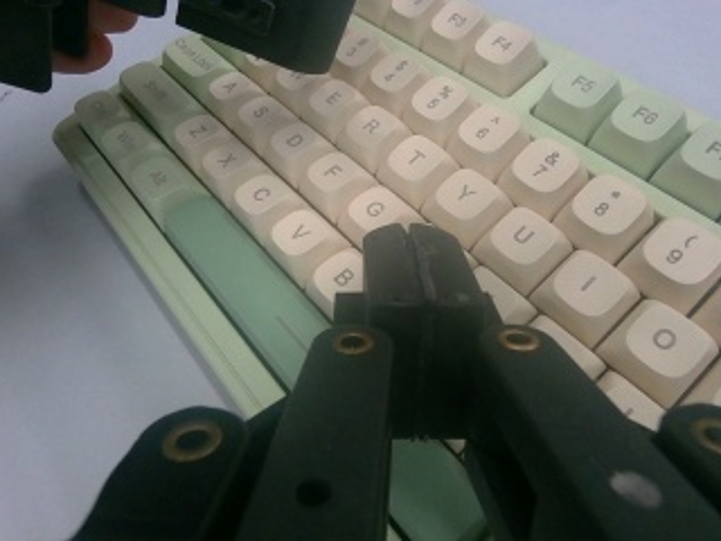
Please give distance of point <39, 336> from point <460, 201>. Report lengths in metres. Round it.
about 0.14 m
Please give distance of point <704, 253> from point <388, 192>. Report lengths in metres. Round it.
about 0.08 m
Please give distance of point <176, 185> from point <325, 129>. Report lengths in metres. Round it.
about 0.05 m
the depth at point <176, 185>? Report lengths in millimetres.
about 148 mm
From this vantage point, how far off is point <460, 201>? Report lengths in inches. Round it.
about 5 in
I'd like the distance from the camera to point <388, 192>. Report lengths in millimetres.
about 133 mm
